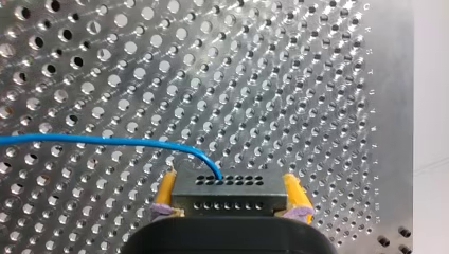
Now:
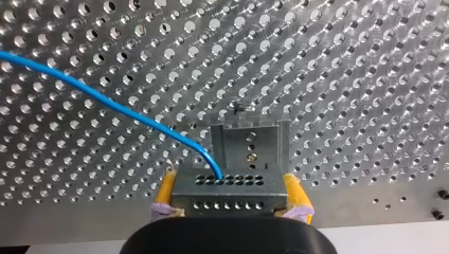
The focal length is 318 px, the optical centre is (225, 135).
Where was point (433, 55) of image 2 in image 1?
[336, 142]
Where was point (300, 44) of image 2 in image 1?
[228, 163]
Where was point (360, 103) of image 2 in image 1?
hidden
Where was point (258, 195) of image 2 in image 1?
moved
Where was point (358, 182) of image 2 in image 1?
out of view
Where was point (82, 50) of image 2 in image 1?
[22, 224]
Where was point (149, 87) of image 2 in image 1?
[98, 237]
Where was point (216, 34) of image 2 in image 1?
[152, 175]
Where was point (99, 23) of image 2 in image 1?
[35, 197]
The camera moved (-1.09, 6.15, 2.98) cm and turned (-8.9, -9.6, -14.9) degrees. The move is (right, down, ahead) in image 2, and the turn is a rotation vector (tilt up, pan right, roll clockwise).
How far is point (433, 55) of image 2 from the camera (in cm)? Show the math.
Same point in image 1: (336, 142)
Lens distortion: small
With the camera's turn undone = (336, 142) rotated by (8.9, 9.6, 14.9) degrees = (400, 129)
Parallax in y = 129 - 55 = 74 px
Pixels from centre = 129 - 135 = -6 px
Depth = (focal length * move down - pixels from centre * move ahead) / parallax = (318 * 6.15 - (-6) * 2.98) / 74 = (1955.7 - (-17.88)) / 74 = 1973.58 / 74 = 26.7 cm
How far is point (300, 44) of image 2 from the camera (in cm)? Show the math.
Same point in image 1: (228, 163)
Lens distortion: small
With the camera's turn undone = (228, 163) rotated by (8.9, 9.6, 14.9) degrees = (280, 121)
Parallax in y = 121 - 44 = 77 px
Pixels from centre = 121 - 135 = -14 px
Depth = (focal length * move down - pixels from centre * move ahead) / parallax = (318 * 6.15 - (-14) * 2.98) / 77 = (1955.7 - (-41.72)) / 77 = 1997.42 / 77 = 25.9 cm
